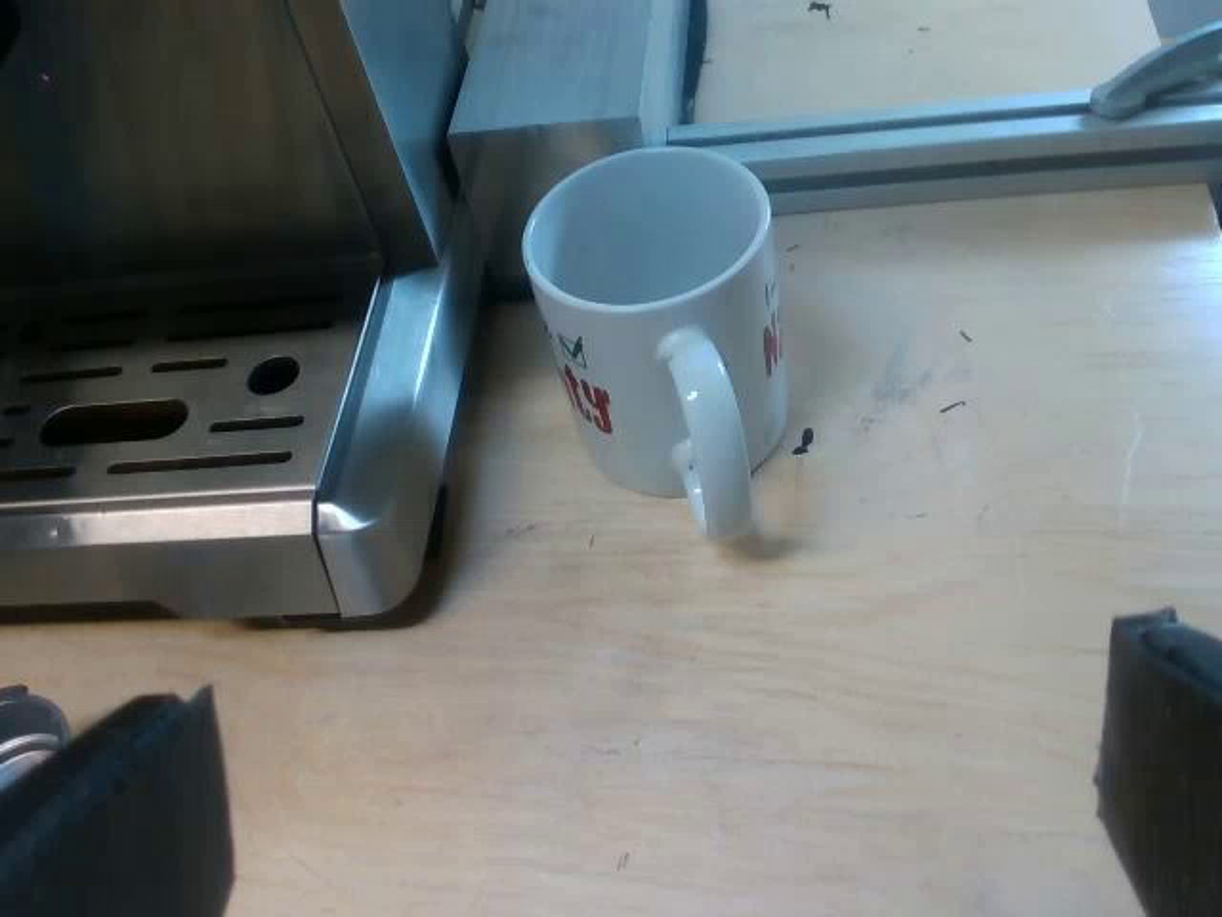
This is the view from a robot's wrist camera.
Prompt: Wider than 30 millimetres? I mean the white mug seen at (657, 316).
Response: yes

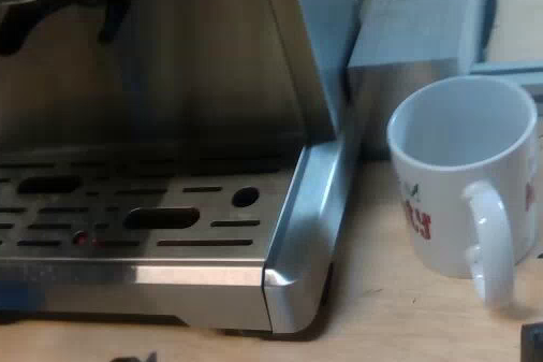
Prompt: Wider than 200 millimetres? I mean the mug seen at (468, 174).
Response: no

